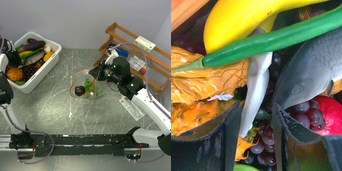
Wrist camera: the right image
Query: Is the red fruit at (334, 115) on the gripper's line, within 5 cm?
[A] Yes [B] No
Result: B
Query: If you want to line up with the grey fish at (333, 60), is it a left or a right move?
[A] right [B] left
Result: A
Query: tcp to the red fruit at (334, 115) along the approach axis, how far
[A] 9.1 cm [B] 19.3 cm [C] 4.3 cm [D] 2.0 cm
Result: D
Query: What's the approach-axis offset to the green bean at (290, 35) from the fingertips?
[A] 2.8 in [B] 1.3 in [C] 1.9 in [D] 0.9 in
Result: D
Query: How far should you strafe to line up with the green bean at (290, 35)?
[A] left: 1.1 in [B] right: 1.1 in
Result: B
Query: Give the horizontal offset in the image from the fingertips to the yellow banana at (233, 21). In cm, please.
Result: left: 1.7 cm
